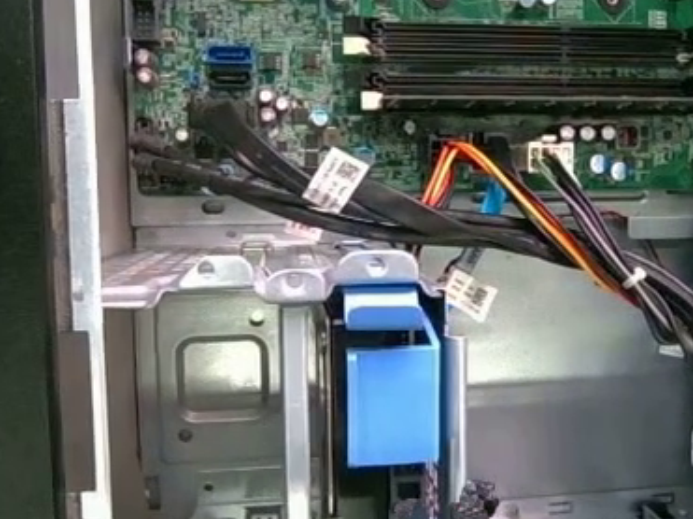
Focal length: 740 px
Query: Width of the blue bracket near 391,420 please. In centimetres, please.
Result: 2.1
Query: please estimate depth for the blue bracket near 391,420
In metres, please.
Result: 0.163
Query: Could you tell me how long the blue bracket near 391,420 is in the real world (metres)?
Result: 0.039
